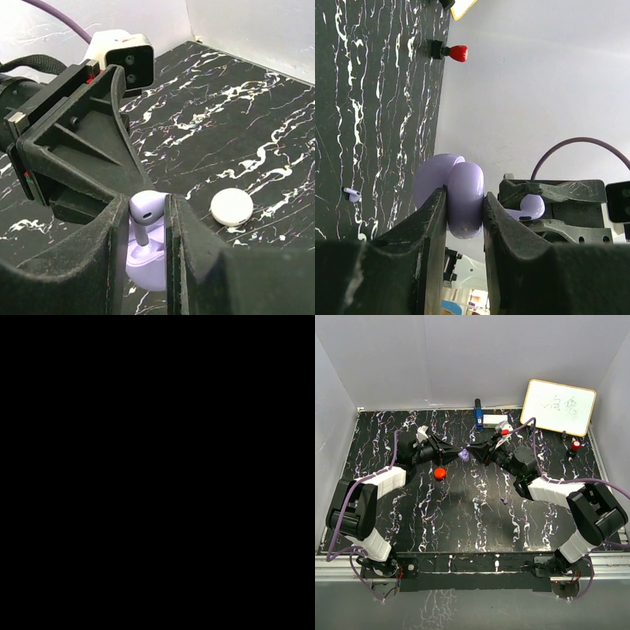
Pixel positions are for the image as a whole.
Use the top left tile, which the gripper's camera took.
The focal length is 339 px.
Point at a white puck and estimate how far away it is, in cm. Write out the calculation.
Location: (233, 207)
Opposite edges: (210, 207), (252, 207)
Size in pixels = 252 − 210 = 42 px
Actual size ≈ 4.9 cm
Distance from the camera = focal length × actual size / size in pixels = 339 × 4.9 / 42 = 39.6 cm
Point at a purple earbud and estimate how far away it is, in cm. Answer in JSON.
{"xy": [147, 208], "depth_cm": 14.0}
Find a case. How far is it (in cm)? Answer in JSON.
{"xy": [147, 263], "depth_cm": 18.3}
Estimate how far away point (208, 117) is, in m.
0.56
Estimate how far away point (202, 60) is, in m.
0.71
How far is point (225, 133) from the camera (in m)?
0.52
